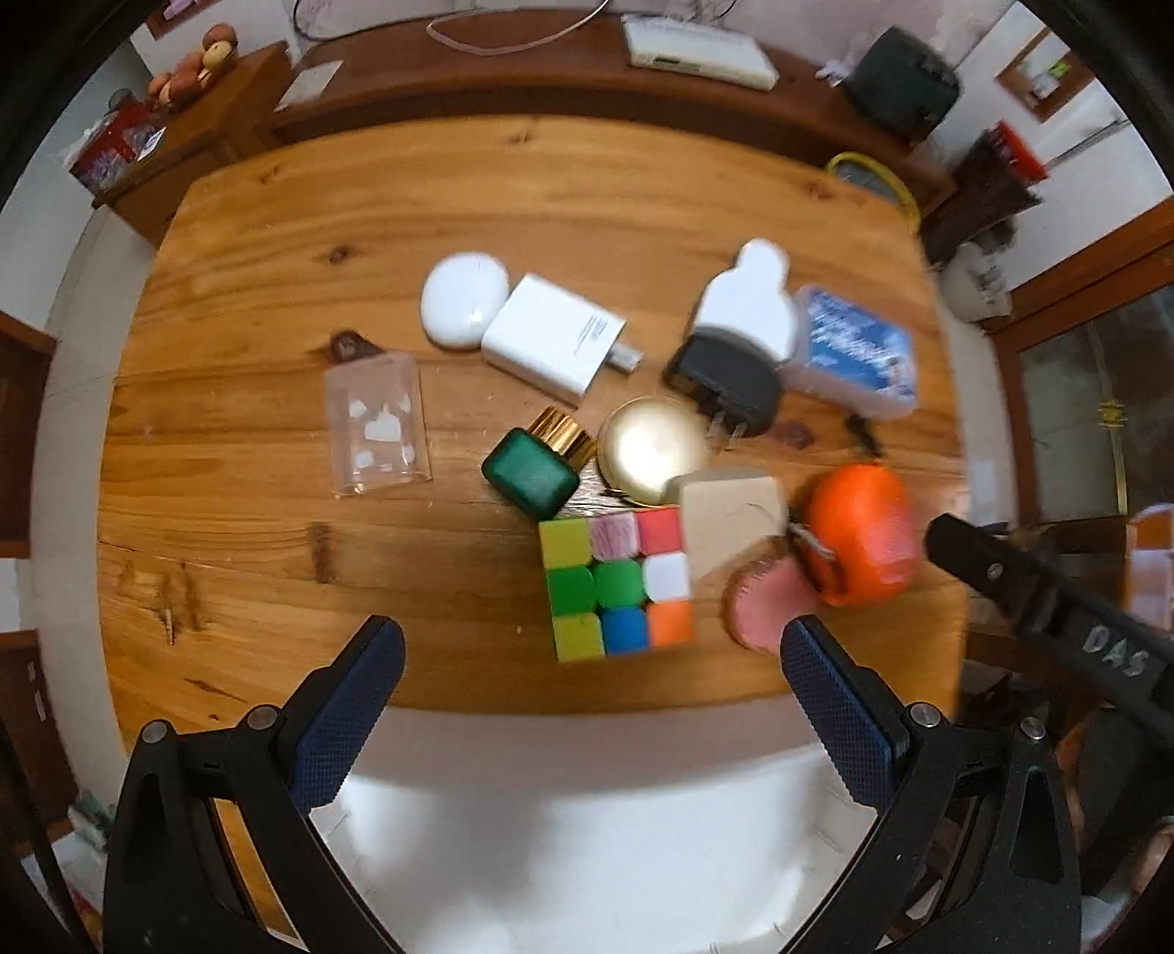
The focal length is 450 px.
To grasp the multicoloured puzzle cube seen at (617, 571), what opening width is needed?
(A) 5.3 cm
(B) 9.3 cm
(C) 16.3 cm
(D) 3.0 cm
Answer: (A) 5.3 cm
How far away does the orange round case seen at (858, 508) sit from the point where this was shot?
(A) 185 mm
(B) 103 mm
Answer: (A) 185 mm
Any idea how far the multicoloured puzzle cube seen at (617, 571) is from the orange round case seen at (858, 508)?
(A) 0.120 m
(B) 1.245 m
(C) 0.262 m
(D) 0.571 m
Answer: (A) 0.120 m
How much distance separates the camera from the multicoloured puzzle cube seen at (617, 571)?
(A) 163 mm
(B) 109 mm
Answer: (A) 163 mm
